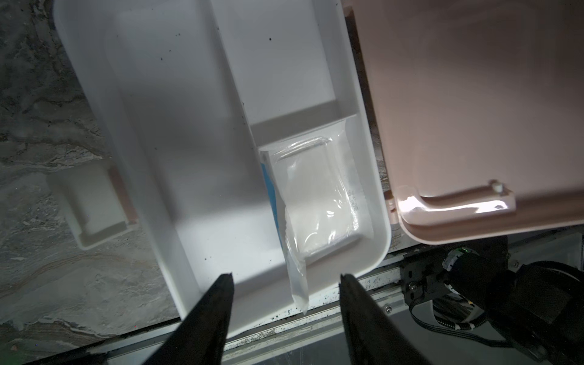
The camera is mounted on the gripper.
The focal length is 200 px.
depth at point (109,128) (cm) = 11
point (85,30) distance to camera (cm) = 11
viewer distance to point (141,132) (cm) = 13
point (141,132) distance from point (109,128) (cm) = 2
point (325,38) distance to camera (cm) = 13
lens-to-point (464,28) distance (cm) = 14
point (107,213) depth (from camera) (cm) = 23
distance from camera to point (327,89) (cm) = 14
